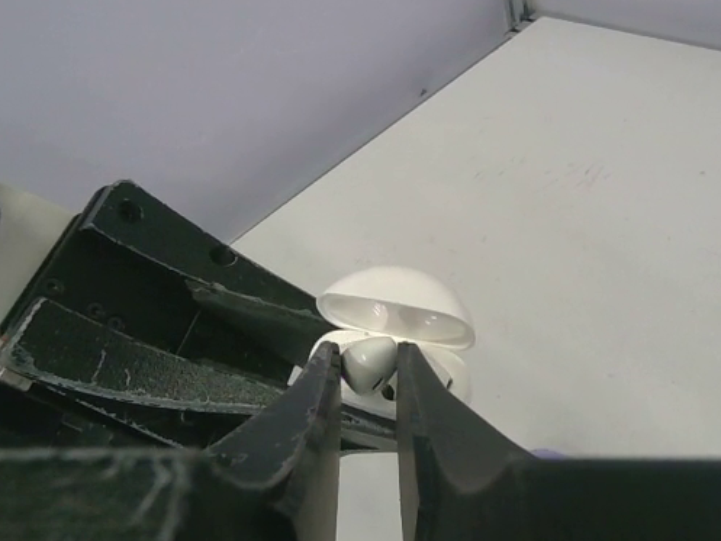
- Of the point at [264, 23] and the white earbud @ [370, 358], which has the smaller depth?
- The white earbud @ [370, 358], by the look of it.
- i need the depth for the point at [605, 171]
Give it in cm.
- Roughly 54.3 cm.
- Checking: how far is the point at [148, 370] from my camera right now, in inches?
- Depth: 6.7 in.
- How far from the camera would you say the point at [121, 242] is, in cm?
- 18.3 cm from the camera.
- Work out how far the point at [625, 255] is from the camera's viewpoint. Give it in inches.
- About 18.5 in from the camera.
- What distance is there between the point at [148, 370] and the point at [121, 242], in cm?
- Straight line: 4.3 cm.
